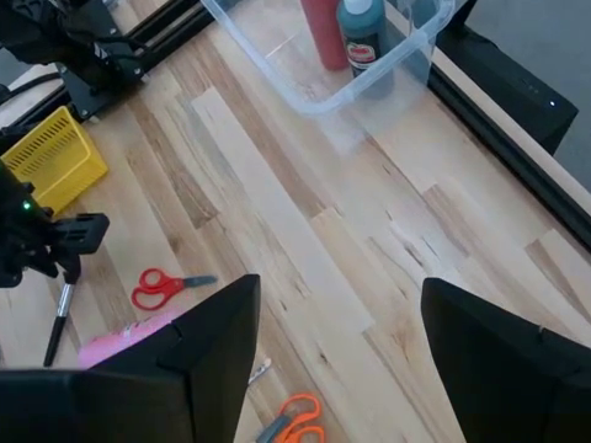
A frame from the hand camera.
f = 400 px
<question>Find the depth of the point at (314, 336). Reply in plain English.</question>
<answer>Depth: 0.470 m.</answer>
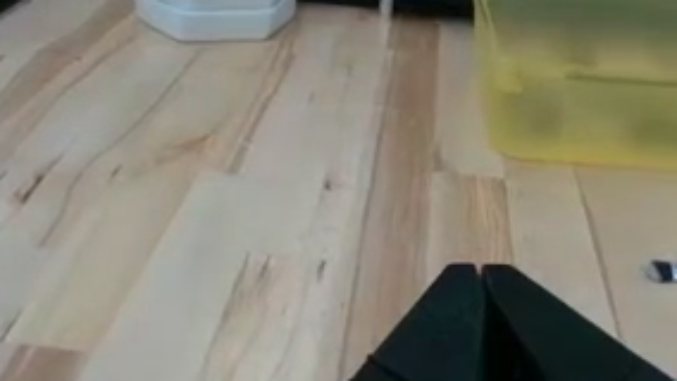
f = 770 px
<question>Find the depth of the point at (141, 96). Reply in plain English.</question>
<answer>Depth: 0.531 m.</answer>
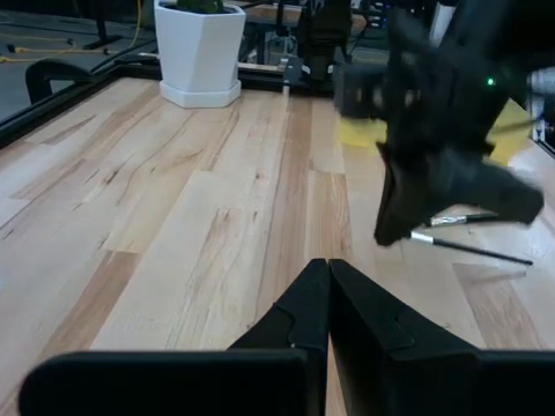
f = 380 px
<question>Find the depth of the point at (14, 56). Reply in plain English.</question>
<answer>Depth: 3.713 m.</answer>
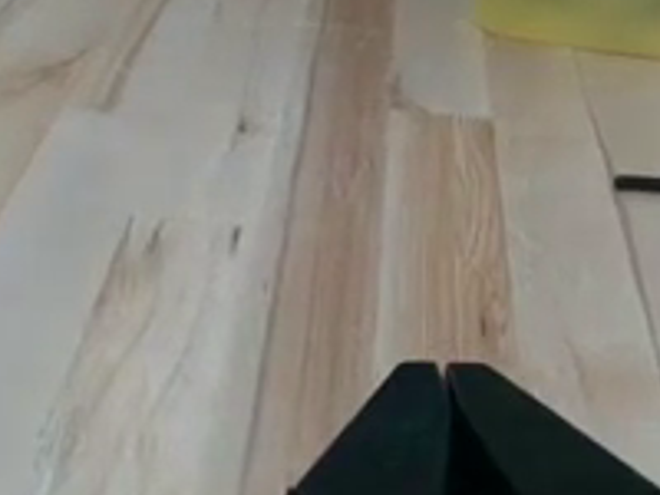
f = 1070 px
<question>Find the depth of the point at (4, 150). Reply in plain English.</question>
<answer>Depth: 0.406 m.</answer>
